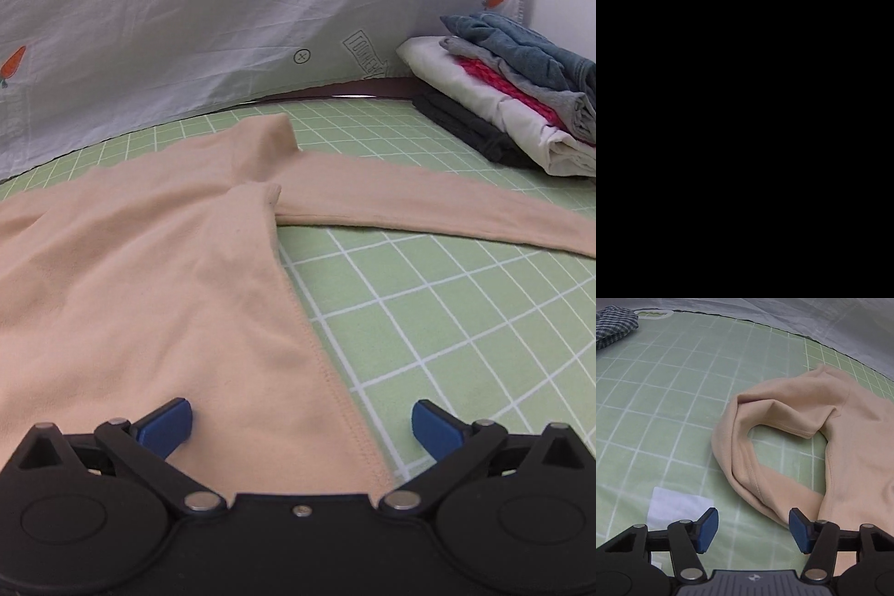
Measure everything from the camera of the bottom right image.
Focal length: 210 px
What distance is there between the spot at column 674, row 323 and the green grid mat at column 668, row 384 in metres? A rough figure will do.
0.19 m
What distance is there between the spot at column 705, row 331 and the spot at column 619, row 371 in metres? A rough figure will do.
0.17 m
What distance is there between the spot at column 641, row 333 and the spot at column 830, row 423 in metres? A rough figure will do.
0.35 m
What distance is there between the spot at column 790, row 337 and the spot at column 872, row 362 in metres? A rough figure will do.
0.23 m
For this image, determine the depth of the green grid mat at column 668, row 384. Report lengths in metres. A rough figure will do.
0.25 m
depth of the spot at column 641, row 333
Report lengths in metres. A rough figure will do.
0.31 m
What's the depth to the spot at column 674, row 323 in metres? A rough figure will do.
0.34 m
